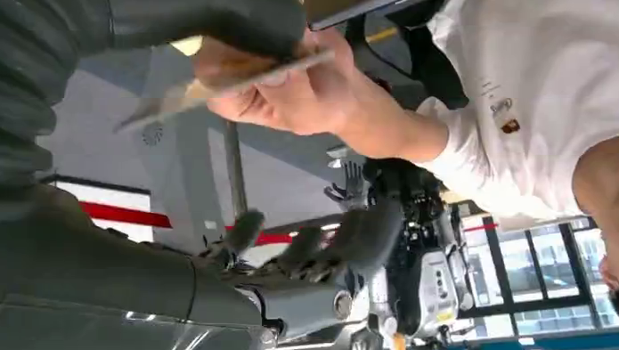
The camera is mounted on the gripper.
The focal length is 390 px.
Operator: How far is the spot at (405, 319) from me, looking through this camera?
Robot: About 1.78m from the camera.
Operator: How far is the spot at (435, 187) from me, looking through this camera?
Robot: About 2.14m from the camera.
Operator: How far is the spot at (146, 133) from me, looking through this camera?
Robot: About 1.38m from the camera.
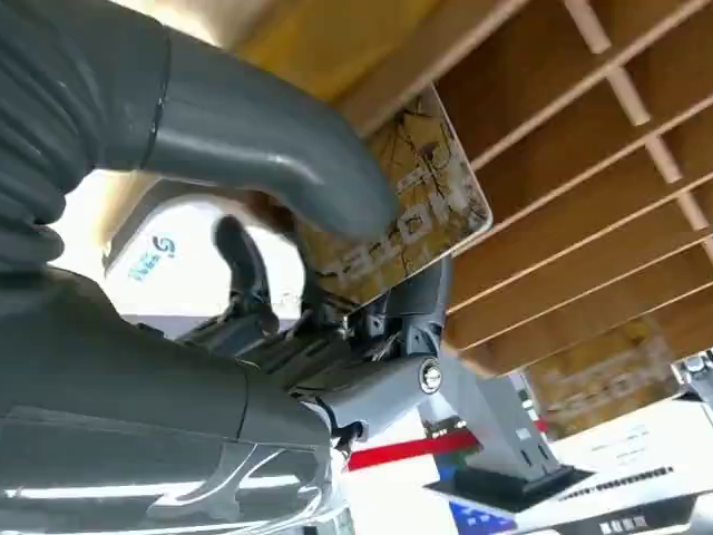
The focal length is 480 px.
Operator: How far is the spot at (500, 444) from me, looking through this camera?
Robot: About 1.34m from the camera.
Operator: How far is the spot at (643, 486) from me, looking through this camera?
Robot: About 6.35m from the camera.
Operator: How far is the spot at (635, 468) from me, looking through this camera?
Robot: About 6.46m from the camera.
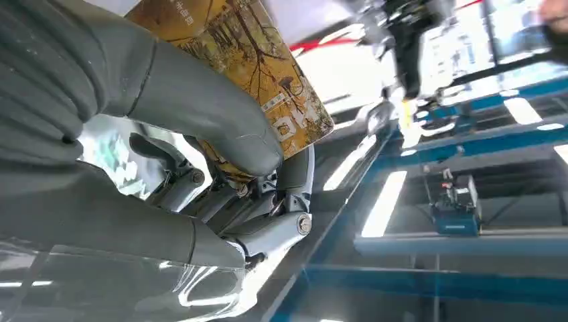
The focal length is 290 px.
Operator: How far is the spot at (408, 36) from me, looking through this camera?
Robot: About 1.74m from the camera.
Operator: How far is the spot at (470, 195) from me, looking through this camera?
Robot: About 1.94m from the camera.
Operator: How far is the spot at (404, 58) from me, looking through this camera?
Robot: About 1.78m from the camera.
